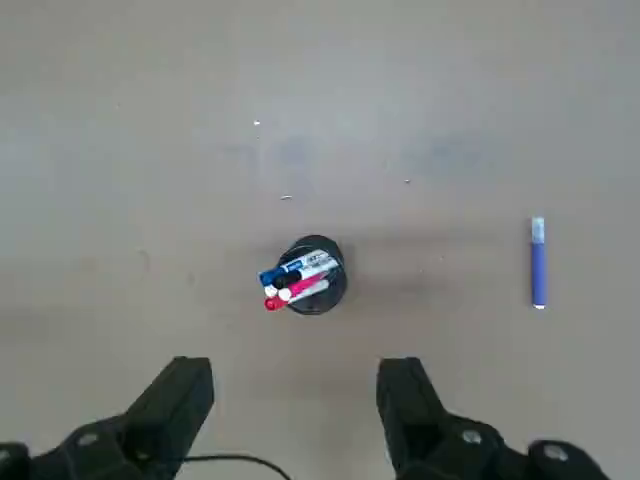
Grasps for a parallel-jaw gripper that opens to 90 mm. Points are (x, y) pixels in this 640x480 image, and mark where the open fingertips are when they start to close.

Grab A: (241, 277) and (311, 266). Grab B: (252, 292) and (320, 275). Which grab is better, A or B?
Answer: B

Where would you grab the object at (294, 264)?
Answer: [[275, 251], [294, 313]]

